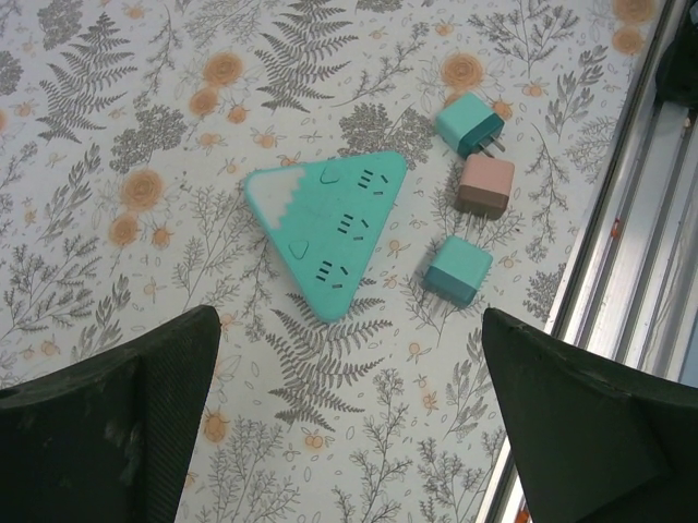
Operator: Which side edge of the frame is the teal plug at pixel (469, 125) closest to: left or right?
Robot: Right
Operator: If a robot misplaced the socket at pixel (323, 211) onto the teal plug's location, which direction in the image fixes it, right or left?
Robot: Left
